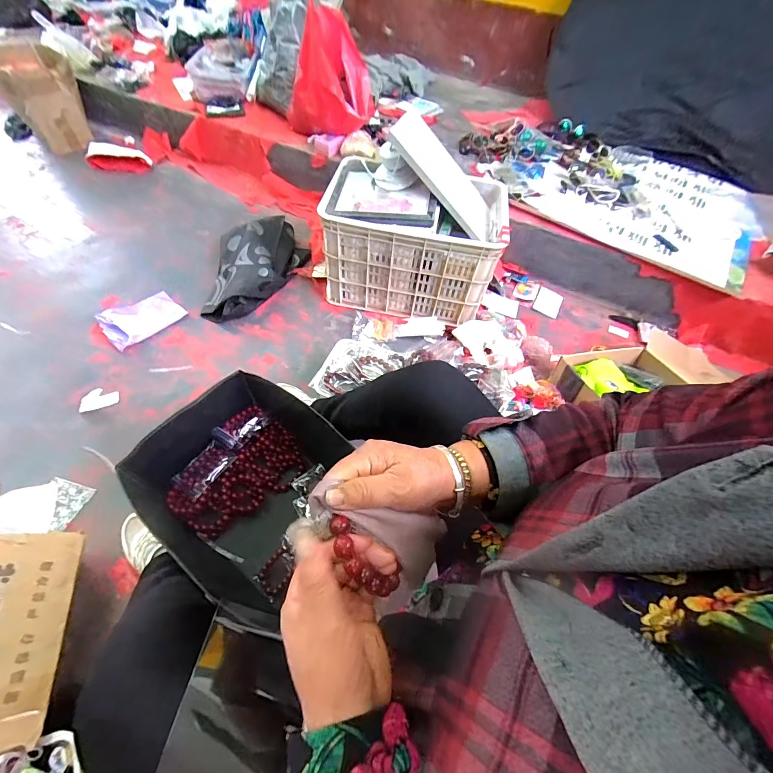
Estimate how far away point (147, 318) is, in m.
1.025
